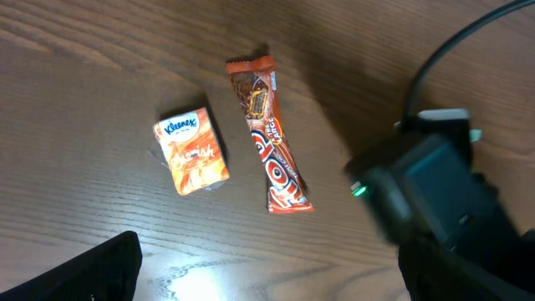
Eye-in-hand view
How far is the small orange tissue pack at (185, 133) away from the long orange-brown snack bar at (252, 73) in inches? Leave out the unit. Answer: 3.6
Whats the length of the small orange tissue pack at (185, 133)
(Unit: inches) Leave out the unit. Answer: 2.9
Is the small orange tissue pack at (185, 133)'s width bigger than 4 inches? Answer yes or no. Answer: no
